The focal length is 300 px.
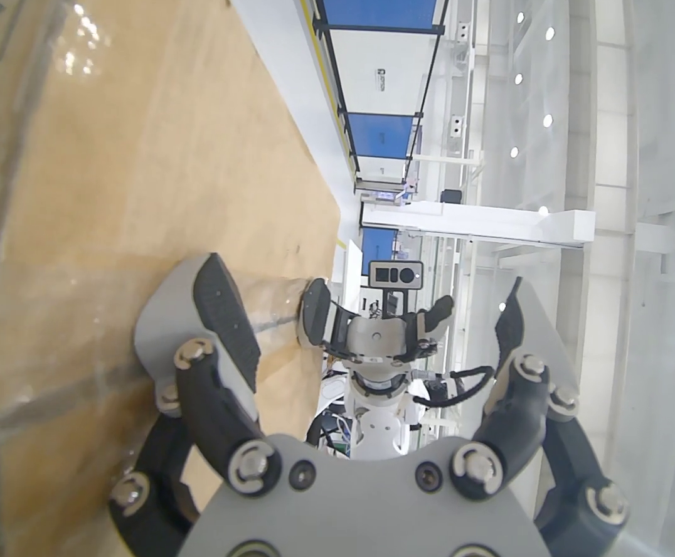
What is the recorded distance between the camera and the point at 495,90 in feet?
17.51

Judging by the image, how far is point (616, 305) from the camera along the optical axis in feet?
12.79

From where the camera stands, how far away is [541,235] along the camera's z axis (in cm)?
477.0

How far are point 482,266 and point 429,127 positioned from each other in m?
3.03

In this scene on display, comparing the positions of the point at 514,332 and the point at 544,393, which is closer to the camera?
the point at 544,393

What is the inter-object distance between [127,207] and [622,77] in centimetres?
618.8

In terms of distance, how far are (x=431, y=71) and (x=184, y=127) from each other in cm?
355.7

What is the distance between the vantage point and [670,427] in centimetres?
311.0

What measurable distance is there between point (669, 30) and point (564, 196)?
2478mm

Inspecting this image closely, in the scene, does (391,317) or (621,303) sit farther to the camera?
(621,303)

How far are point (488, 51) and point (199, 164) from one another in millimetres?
7424

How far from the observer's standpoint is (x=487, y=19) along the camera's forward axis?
516.0 cm

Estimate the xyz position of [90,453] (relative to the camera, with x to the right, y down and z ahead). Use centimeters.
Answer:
(-6.1, 4.3, 7.7)

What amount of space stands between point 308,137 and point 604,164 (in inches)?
165.58

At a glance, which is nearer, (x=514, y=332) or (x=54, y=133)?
(x=54, y=133)

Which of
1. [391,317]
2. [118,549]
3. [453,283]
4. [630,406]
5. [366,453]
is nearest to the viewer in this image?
[118,549]

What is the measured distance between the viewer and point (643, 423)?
3530 mm

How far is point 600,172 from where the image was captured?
3.81 m

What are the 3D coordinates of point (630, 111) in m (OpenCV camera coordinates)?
(4.212, -2.418, 3.621)

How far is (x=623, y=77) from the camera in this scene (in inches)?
141.35

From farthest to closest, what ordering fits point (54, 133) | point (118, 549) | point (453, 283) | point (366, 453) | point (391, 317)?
1. point (453, 283)
2. point (366, 453)
3. point (391, 317)
4. point (118, 549)
5. point (54, 133)

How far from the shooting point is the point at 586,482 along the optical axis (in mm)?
59

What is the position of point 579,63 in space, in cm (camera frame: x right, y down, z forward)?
(371.6, -332.4, 394.0)
